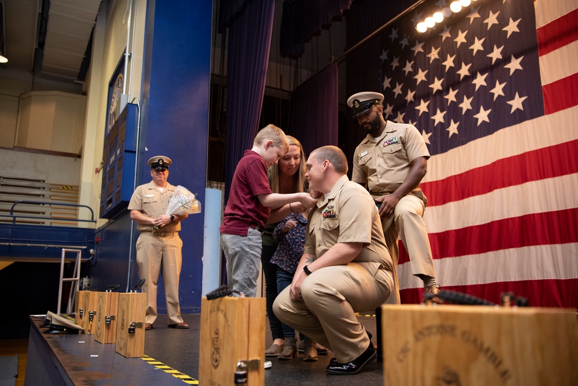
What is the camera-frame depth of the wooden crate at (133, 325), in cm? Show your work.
Edges: (133, 292), (129, 358)
True span across the view ≈ 31.3 cm
Span in the image = √((133 − 129)² + (358 − 292)²) = 66 px
Focal length ≈ 450 px
Distance = focal length × true span ÷ span in the image = 450 × 31.3 ÷ 66 = 213.4 cm
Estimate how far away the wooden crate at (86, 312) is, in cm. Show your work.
Edges: (88, 290), (84, 333)
True span across the view ≈ 30.6 cm
Span in the image = √((88 − 84)² + (333 − 290)²) = 43 px
Distance = focal length × true span ÷ span in the image = 450 × 30.6 ÷ 43 = 320.2 cm
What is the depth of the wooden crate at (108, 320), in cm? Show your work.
Edges: (108, 291), (104, 343)
True span across the view ≈ 30.0 cm
Span in the image = √((108 − 104)² + (343 − 291)²) = 52 px
Distance = focal length × true span ÷ span in the image = 450 × 30.0 ÷ 52 = 259.6 cm
